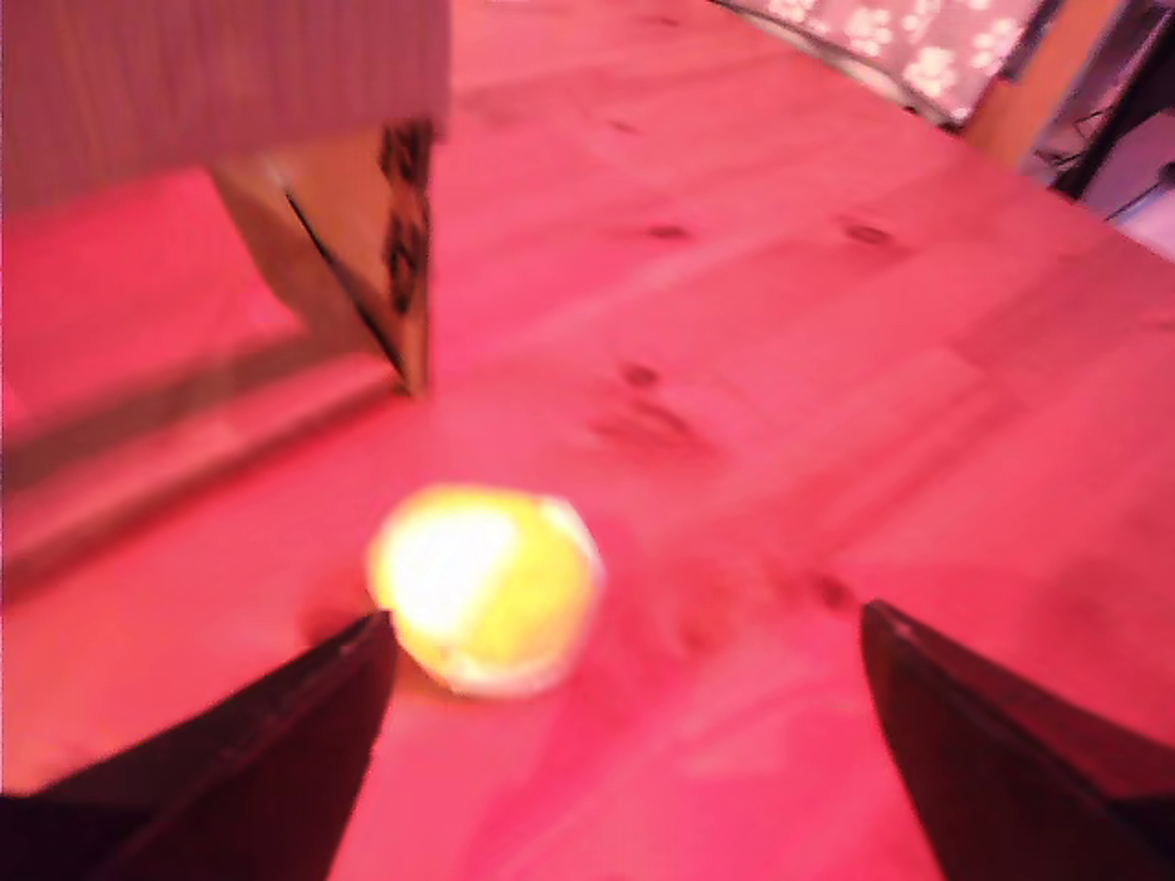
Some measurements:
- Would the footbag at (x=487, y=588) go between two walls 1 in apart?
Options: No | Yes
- No
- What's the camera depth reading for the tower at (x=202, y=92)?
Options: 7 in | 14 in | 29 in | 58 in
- 7 in
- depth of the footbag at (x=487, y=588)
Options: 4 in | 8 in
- 8 in
